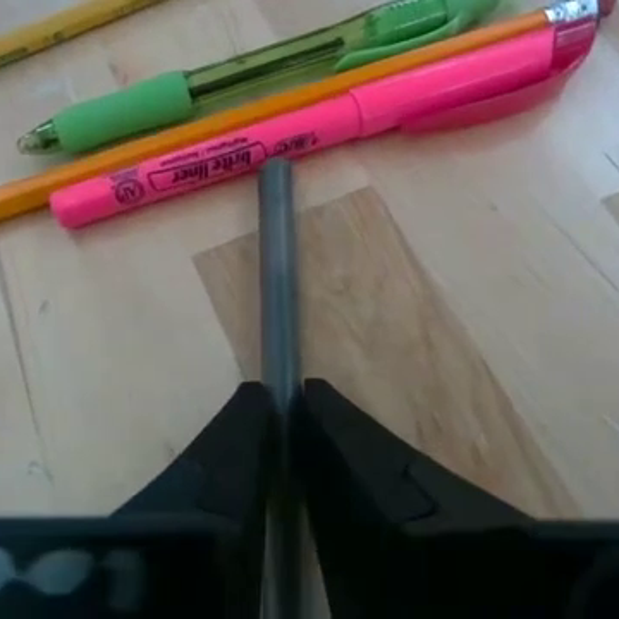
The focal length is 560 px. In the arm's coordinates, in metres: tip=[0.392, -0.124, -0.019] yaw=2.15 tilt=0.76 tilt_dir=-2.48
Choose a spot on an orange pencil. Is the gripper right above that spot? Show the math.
Orange pencil: pixel (236, 112)
Going straight down, the gripper lands at: (291, 412)
Gap right in the image ≈ -0.008 m
Gap up in the image ≈ 0.051 m
Image right, in the arm's axes = (cos(yaw), sin(yaw)) = (cos(2.15), sin(2.15)) = (-0.547, 0.837)
Image up, in the arm's axes = (-sin(yaw), cos(yaw)) = (-0.837, -0.547)
Move = gap right × image right + gap up × image up = -0.008 × (-0.547, 0.837) + 0.051 × (-0.837, -0.547) = (-0.038, -0.035) m
New position = tip + move = (0.392, -0.124) + (-0.038, -0.035) = (0.354, -0.159) m
Distance to move = √((-0.038)² + (-0.035)²) = 0.052 m
Lined up (within 0.02 m)? 0.052 ≥ 0.02, so no
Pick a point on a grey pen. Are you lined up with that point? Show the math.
Grey pen: pixel (277, 274)
Going straight down, the gripper lands at: (291, 412)
Gap right in the image ≈ -0.002 m
Gap up in the image ≈ 0.019 m
Image right, in the arm's axes = (cos(yaw), sin(yaw)) = (cos(2.15), sin(2.15)) = (-0.547, 0.837)
Image up, in the arm's axes = (-sin(yaw), cos(yaw)) = (-0.837, -0.547)
Move = gap right × image right + gap up × image up = -0.002 × (-0.547, 0.837) + 0.019 × (-0.837, -0.547) = (-0.015, -0.012) m
New position = tip + move = (0.392, -0.124) + (-0.015, -0.012) = (0.377, -0.136) m
Distance to move = √((-0.015)² + (-0.012)²) = 0.019 m
Lined up (within 0.02 m)? 0.019 < 0.02, so yes
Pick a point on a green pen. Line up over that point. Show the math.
Green pen: pixel (253, 73)
Going straight down, the gripper lands at: (291, 412)
Gap right in the image ≈ -0.005 m
Gap up in the image ≈ 0.064 m
Image right, in the arm's axes = (cos(yaw), sin(yaw)) = (cos(2.15), sin(2.15)) = (-0.547, 0.837)
Image up, in the arm's axes = (-sin(yaw), cos(yaw)) = (-0.837, -0.547)
Move = gap right × image right + gap up × image up = -0.005 × (-0.547, 0.837) + 0.064 × (-0.837, -0.547) = (-0.051, -0.039) m
New position = tip + move = (0.392, -0.124) + (-0.051, -0.039) = (0.341, -0.163) m
Distance to move = √((-0.051)² + (-0.039)²) = 0.064 m
Lined up before moving (within 0.02 m)? 0.064 ≥ 0.02, so no
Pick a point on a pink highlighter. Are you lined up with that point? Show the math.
Pink highlighter: pixel (322, 128)
Going straight down, the gripper lands at: (291, 412)
Gap right in the image ≈ 0.008 m
Gap up in the image ≈ 0.046 m
Image right, in the arm's axes = (cos(yaw), sin(yaw)) = (cos(2.15), sin(2.15)) = (-0.547, 0.837)
Image up, in the arm's axes = (-sin(yaw), cos(yaw)) = (-0.837, -0.547)
Move = gap right × image right + gap up × image up = 0.008 × (-0.547, 0.837) + 0.046 × (-0.837, -0.547) = (-0.043, -0.018) m
New position = tip + move = (0.392, -0.124) + (-0.043, -0.018) = (0.349, -0.142) m
Distance to move = √((-0.043)² + (-0.018)²) = 0.047 m
Lined up (within 0.02 m)? 0.047 ≥ 0.02, so no
